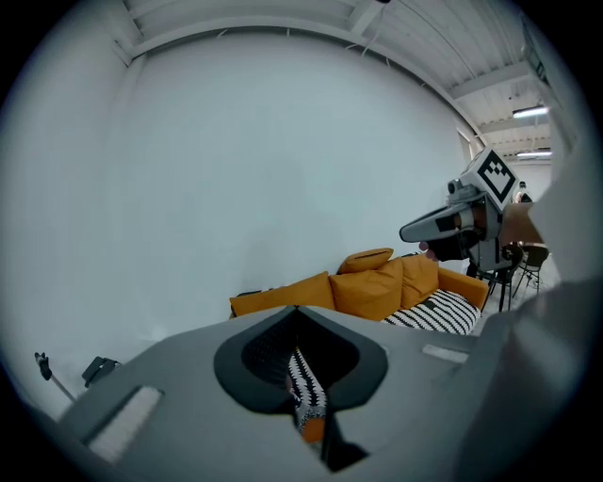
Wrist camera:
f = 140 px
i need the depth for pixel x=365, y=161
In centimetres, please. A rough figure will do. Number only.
87

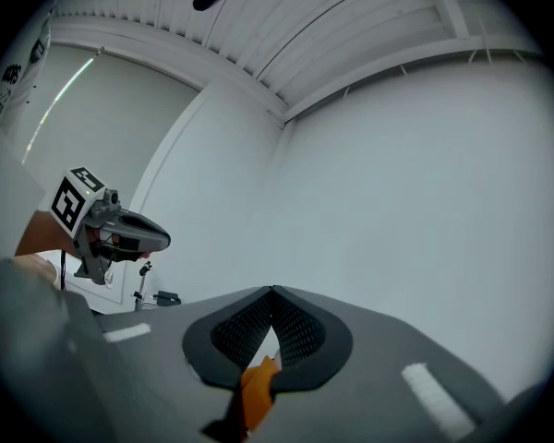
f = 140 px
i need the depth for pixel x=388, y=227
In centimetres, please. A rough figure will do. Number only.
51

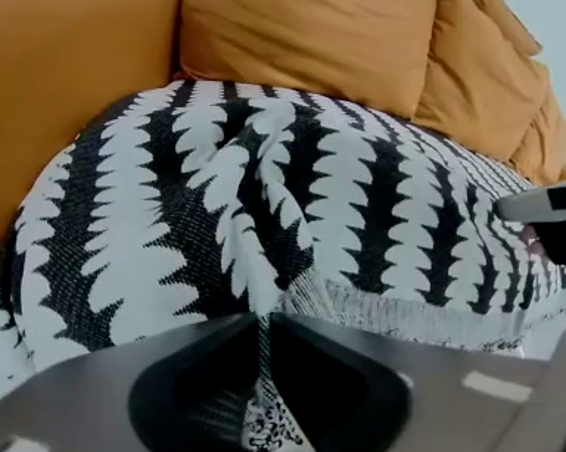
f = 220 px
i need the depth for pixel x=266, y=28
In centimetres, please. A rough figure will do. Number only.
28

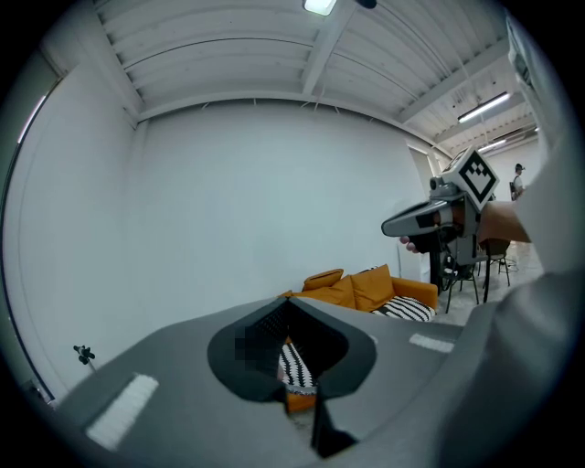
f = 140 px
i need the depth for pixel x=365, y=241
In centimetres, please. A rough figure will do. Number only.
140

